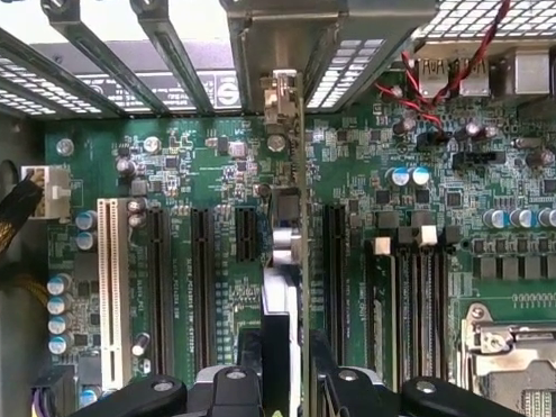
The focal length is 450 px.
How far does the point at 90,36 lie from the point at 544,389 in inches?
9.38

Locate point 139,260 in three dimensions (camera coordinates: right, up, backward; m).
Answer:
(-0.064, -0.024, -0.202)

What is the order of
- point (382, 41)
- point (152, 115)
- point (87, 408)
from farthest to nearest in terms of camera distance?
point (152, 115)
point (382, 41)
point (87, 408)

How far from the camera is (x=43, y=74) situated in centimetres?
13.5

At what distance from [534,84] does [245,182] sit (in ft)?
0.415

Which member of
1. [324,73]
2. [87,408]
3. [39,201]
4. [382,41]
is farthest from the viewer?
[39,201]

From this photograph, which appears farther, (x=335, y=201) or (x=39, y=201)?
(x=335, y=201)

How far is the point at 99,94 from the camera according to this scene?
0.540ft

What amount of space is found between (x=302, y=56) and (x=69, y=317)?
15.7cm

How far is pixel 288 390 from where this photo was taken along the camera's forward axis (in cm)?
14.5

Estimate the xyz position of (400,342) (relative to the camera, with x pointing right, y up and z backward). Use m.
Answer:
(0.057, -0.062, -0.210)

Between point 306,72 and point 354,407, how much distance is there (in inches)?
4.01

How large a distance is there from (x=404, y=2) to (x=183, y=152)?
12.8cm

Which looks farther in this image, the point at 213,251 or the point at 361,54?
the point at 213,251

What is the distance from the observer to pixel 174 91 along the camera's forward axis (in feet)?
0.549

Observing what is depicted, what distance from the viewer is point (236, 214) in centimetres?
20.3

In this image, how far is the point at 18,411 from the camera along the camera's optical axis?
0.186 meters

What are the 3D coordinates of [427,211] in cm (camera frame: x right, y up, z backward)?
(6.8, -0.2, -20.6)

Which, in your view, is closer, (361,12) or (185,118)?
(361,12)

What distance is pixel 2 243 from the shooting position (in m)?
0.138

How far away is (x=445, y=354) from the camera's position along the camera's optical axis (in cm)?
21.0

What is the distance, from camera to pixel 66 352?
0.656ft

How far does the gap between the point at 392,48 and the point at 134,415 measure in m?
0.112
